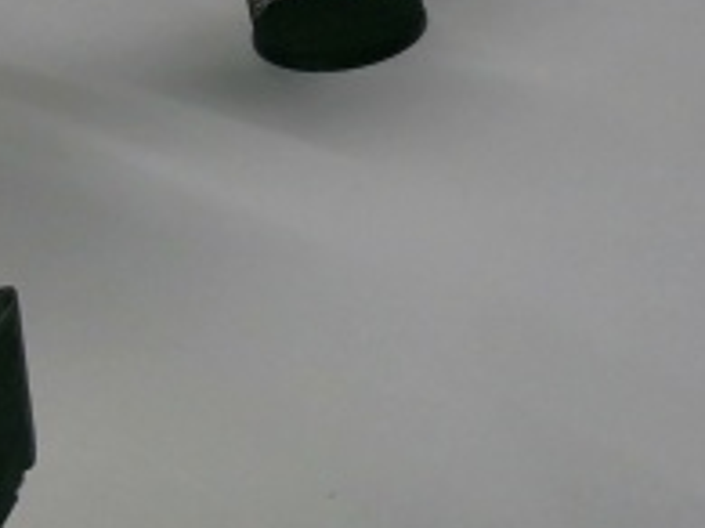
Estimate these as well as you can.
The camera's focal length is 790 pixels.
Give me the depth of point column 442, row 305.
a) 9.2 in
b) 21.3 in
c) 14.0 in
a
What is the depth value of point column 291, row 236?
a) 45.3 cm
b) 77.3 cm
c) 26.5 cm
c
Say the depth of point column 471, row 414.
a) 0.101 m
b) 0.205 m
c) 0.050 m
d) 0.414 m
b
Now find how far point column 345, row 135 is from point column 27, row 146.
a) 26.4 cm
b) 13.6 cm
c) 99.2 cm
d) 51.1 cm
b
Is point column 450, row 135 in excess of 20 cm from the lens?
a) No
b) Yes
b
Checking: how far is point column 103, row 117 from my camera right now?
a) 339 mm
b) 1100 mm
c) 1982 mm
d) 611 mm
a
